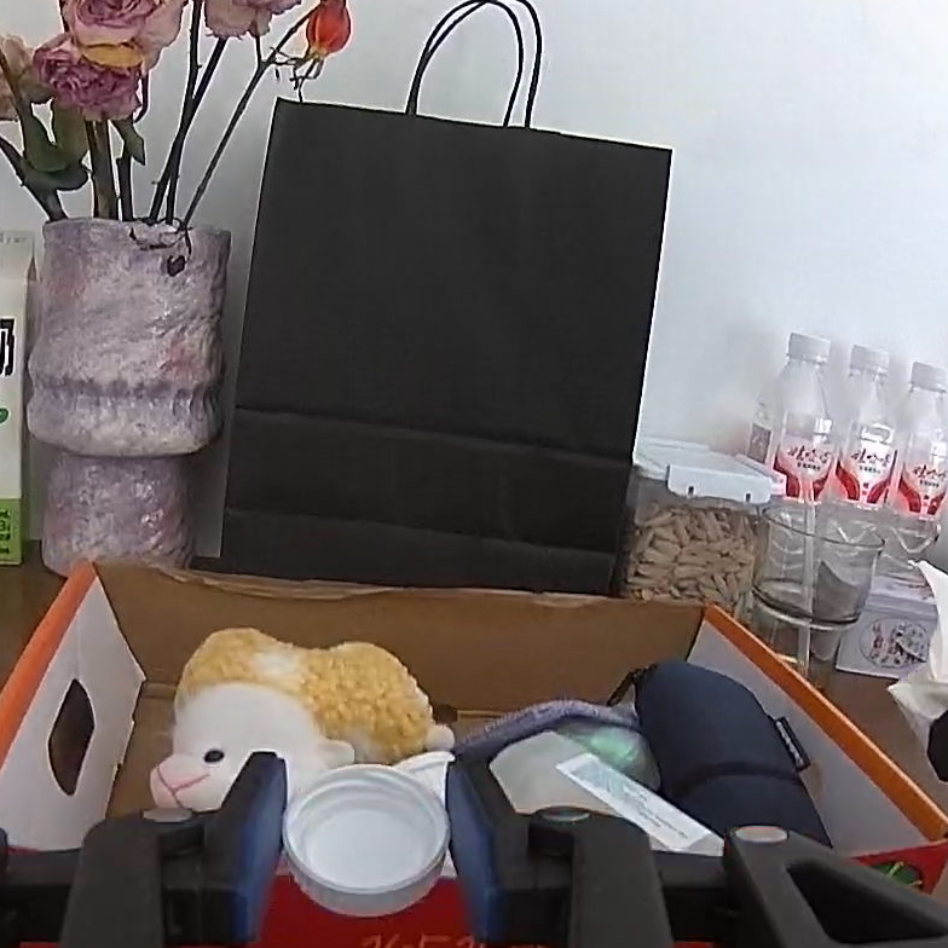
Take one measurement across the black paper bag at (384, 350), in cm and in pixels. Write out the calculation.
Actual size ≈ 25.0 cm
Endpoints: (240, 333), (644, 381)
Size in pixels = √((644 − 240)² + (381 − 333)²) = 407 px
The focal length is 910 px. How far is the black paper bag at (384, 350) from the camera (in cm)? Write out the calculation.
Depth = focal length × actual size ÷ size in pixels = 910 × 25.0 ÷ 407 = 55.9 cm
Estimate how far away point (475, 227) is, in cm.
52.0
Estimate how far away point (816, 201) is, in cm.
60.5
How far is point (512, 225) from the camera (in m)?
0.52
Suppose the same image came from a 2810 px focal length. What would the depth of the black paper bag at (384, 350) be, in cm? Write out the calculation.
Depth = focal length × actual size ÷ size in pixels = 2810 × 25.0 ÷ 407 = 172.6 cm
